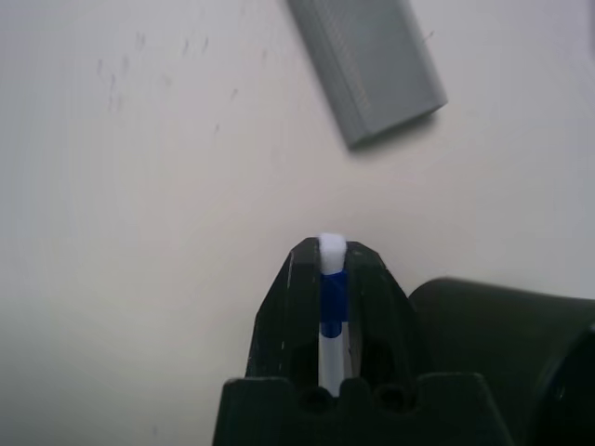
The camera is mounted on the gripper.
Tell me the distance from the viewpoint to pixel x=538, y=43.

9.1 inches.

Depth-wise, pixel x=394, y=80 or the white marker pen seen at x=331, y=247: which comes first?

The white marker pen seen at x=331, y=247.

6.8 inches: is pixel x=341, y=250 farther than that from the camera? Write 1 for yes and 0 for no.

0

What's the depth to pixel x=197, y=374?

7.8 inches.

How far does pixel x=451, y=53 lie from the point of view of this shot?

8.7 inches.

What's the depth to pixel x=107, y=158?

7.6 inches.

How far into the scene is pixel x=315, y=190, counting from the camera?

8.2 inches.

